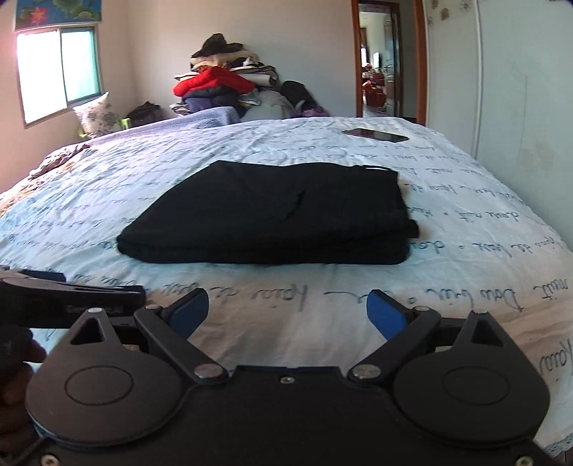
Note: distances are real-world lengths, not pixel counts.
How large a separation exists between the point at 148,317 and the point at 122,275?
18.7cm

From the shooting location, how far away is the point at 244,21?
1987 millimetres

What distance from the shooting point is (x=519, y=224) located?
8.60 inches

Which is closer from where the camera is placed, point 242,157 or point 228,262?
point 228,262

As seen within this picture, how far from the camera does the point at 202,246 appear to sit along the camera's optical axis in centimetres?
22.6

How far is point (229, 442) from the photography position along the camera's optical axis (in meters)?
0.04

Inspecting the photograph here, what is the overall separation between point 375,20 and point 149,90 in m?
3.41

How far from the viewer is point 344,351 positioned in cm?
14.8

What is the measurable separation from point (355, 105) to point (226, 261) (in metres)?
2.57

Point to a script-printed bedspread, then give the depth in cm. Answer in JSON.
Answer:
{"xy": [143, 186], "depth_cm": 45.3}

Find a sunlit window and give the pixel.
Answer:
(57, 72)

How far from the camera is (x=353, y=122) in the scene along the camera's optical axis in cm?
76.9

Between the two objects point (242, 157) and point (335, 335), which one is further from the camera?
point (242, 157)

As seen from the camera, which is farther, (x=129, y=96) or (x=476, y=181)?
(x=129, y=96)

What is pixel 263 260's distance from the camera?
222 mm

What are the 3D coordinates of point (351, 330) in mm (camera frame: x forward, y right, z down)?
(161, 39, 62)

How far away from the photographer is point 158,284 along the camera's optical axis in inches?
8.27

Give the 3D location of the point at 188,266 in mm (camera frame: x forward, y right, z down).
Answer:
(228, -92, 29)

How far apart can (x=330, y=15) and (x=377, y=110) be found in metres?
2.14
